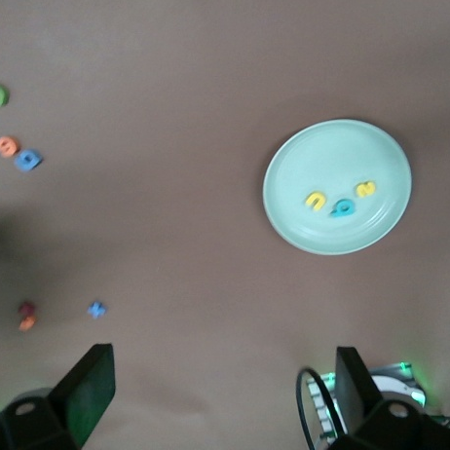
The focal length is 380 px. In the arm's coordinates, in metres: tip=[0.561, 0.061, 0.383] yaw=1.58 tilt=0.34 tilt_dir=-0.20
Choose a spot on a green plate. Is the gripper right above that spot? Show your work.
Green plate: at (282, 168)
Spot straight below the gripper: (262, 138)
Offset right in the picture: about 0.028 m
Offset up in the picture: about -0.038 m
Picture right, in the arm's axes = (cos(yaw), sin(yaw)) = (cos(1.58), sin(1.58)) = (-0.009, 1.000)
Picture up, in the arm's axes = (-sin(yaw), cos(yaw)) = (-1.000, -0.009)
Move = offset right * picture right + offset up * picture up = 0.028 * (-0.009, 1.000) + (-0.038) * (-1.000, -0.009) = (0.038, 0.028) m
Goal = tip + move = (0.561, 0.061) + (0.038, 0.028) = (0.599, 0.089) m
Distance to move = sqrt(0.038^2 + 0.028^2) = 0.047 m
Lined up (within 0.02 m)? 0.047 >= 0.02, so no
